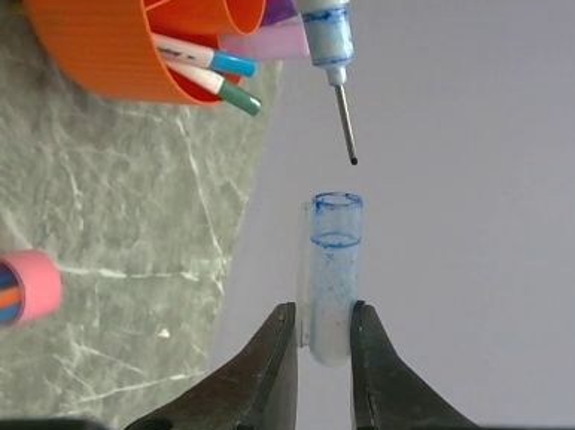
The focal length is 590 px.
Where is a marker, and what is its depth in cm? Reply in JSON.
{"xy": [209, 81], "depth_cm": 37.8}
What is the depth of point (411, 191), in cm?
61.6
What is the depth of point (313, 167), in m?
0.65
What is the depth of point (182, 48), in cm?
36.1
